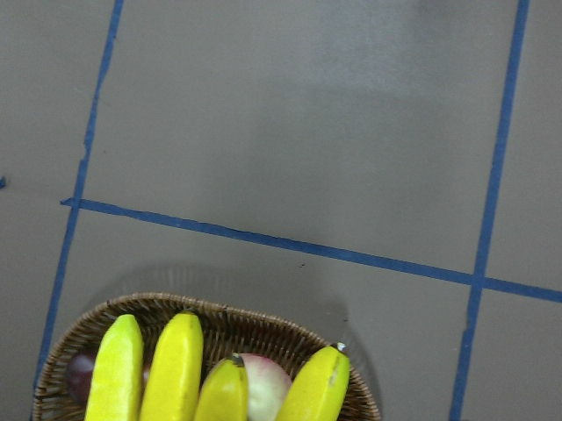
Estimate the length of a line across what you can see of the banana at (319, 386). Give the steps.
True size: about 3.8 cm
Edges: (296, 375), (343, 398)
Size in the image = sqrt((343 - 296)^2 + (398 - 375)^2) = 52 px
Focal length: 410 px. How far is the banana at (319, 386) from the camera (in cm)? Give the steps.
Depth = focal length * true size / size in the image = 410 * 3.8 / 52 = 30.0 cm
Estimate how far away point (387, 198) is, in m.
0.382
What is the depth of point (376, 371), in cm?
37.4
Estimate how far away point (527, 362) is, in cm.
35.9
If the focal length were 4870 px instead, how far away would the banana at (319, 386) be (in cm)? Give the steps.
Depth = focal length * true size / size in the image = 4870 * 3.8 / 52 = 355.9 cm
